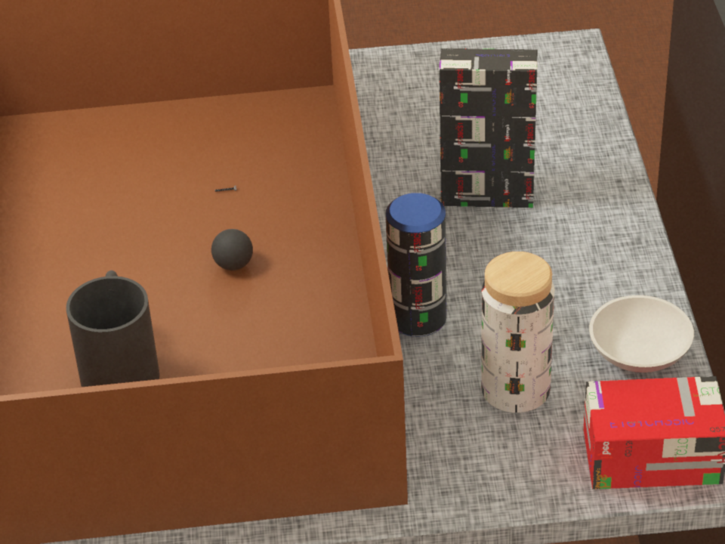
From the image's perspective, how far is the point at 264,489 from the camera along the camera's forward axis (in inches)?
60.22

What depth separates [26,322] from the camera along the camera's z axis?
1.74m

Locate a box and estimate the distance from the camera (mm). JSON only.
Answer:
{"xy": [655, 432], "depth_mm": 1529}

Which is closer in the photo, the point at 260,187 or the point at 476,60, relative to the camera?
the point at 476,60

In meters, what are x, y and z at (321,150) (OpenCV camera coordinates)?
(-0.042, -0.124, 1.915)

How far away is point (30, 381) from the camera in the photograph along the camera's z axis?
1682 mm

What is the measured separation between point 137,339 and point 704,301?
28.04 inches

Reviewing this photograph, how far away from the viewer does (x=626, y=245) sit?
179.3 cm

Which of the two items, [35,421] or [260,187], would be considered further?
[260,187]

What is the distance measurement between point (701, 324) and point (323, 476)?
684 millimetres

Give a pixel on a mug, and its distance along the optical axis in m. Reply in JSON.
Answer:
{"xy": [115, 345], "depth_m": 1.605}

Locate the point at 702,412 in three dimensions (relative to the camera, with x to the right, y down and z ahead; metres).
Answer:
(0.282, 0.117, 1.543)

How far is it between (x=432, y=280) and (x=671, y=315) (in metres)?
0.22

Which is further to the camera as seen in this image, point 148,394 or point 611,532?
point 611,532

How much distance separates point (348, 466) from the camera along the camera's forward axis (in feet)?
4.99

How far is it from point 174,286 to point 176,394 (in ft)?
1.10

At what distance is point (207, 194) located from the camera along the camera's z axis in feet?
6.13

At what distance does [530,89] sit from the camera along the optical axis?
1.74 meters

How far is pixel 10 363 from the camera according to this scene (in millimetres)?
1700
